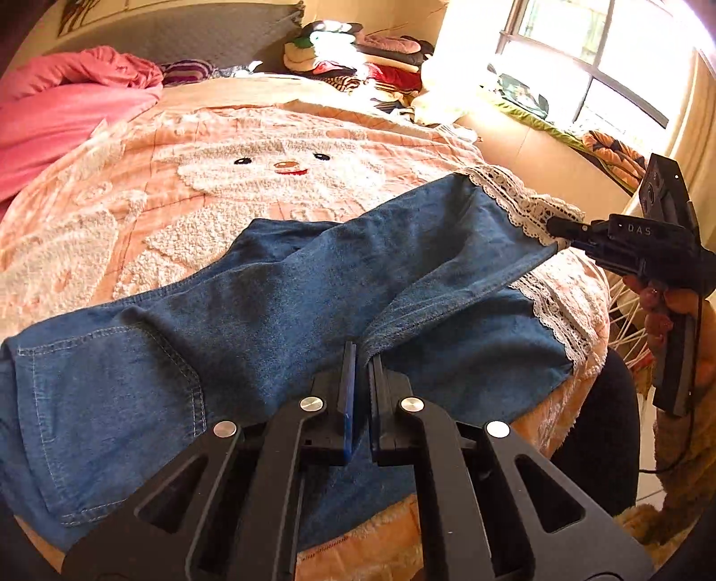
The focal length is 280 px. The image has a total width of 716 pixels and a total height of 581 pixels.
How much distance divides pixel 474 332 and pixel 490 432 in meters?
0.138

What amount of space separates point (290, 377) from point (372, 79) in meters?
1.871

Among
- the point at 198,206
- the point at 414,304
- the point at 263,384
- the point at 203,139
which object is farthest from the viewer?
the point at 203,139

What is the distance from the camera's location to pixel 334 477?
0.110 meters

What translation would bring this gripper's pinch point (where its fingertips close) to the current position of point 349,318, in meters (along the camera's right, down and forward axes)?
(-0.004, -0.016, 0.026)

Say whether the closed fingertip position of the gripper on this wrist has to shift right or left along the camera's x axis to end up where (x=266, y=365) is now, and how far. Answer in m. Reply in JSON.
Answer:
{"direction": "left", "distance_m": 0.043}

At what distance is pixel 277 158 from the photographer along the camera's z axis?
0.338 metres

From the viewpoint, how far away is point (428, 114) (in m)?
1.486

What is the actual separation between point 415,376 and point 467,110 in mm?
1906

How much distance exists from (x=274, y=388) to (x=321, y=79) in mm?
1774

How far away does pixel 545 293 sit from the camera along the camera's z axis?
0.242 m

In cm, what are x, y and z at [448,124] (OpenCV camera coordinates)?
(57.1, -100.8, 144.1)

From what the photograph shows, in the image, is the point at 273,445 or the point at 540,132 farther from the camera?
the point at 540,132

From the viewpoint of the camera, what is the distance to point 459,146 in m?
0.580

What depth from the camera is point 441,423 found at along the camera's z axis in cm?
6.7

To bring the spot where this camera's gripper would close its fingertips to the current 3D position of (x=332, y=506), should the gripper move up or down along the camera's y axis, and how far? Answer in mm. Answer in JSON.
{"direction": "down", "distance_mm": 69}

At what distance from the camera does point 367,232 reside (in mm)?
190

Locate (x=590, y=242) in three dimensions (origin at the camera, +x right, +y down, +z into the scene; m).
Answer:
(0.205, -0.037, 0.176)

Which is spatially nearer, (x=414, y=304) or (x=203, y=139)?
(x=414, y=304)

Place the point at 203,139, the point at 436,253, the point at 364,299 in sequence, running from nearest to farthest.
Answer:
the point at 364,299
the point at 436,253
the point at 203,139

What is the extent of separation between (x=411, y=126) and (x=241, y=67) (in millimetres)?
1573

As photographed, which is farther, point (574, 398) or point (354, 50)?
point (354, 50)

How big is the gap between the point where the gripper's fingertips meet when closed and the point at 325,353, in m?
0.020

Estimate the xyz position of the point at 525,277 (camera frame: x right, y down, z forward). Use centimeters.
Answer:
(18.0, -0.8, 25.6)

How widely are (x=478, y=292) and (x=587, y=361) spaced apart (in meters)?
0.210

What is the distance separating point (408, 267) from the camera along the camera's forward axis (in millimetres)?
187

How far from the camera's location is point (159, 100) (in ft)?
2.175
